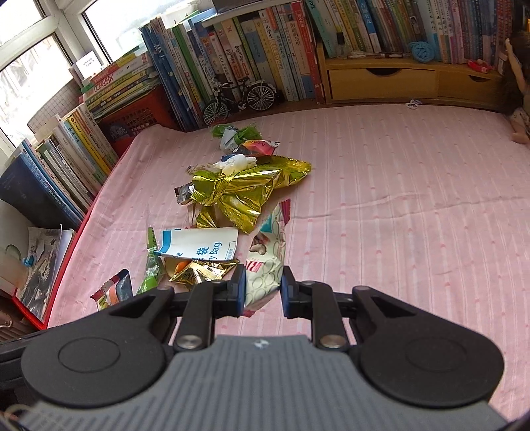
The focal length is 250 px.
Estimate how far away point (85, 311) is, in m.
0.334
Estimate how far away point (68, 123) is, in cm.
45.2
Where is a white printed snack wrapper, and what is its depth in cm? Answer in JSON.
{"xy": [265, 258], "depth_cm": 13.4}
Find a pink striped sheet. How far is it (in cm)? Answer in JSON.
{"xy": [413, 205], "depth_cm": 28.9}
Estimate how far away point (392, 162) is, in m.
0.341
